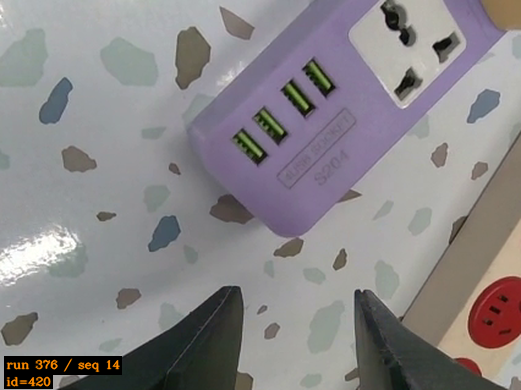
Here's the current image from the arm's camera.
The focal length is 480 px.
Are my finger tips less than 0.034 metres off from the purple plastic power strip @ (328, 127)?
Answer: No.
